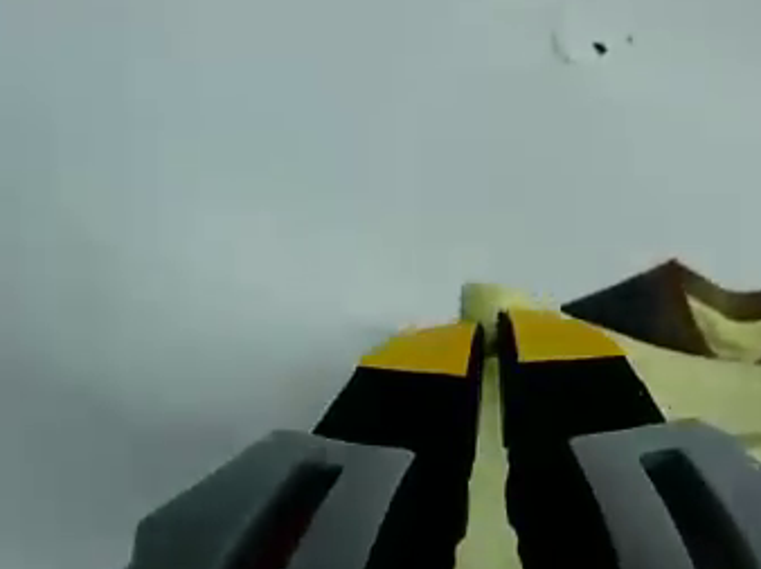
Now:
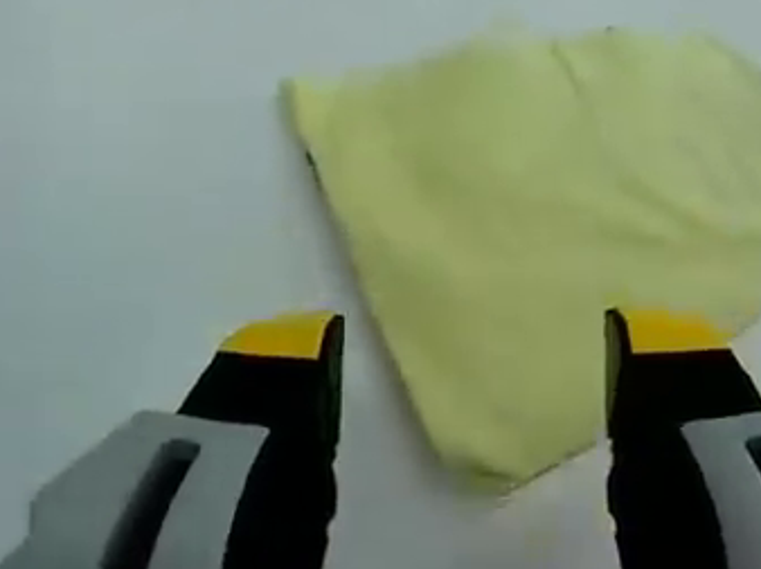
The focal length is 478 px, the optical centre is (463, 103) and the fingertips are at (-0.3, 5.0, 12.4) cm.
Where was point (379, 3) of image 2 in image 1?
[583, 112]
